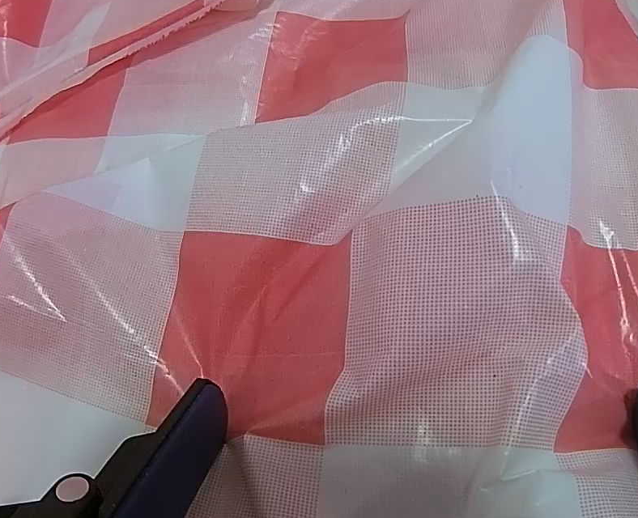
1. Work out how far the spot at pixel (513, 92) is from the camera's viewpoint.
(A) 44.6 cm
(B) 11.6 cm
(C) 22.7 cm
(D) 5.9 cm
(B)
2. Give the depth of the spot at pixel (278, 147) relative to the camera.
(A) 13.8 cm
(B) 4.6 cm
(C) 8.0 cm
(A)
3. what depth is the spot at pixel (435, 35) at
(A) 3.2 cm
(B) 7.0 cm
(C) 15.0 cm
(C)
4. the spot at pixel (179, 231) or the spot at pixel (627, 215) nearer to camera
(A) the spot at pixel (627, 215)
(B) the spot at pixel (179, 231)
(A)
5. Along the viewing direction, how far away is the spot at pixel (265, 333)?
(A) 6.7 cm
(B) 33.4 cm
(C) 11.5 cm
(D) 19.6 cm
(C)
6. What depth does the camera see the spot at pixel (625, 263) at?
(A) 21.3 cm
(B) 9.9 cm
(C) 6.7 cm
(D) 14.5 cm
(B)
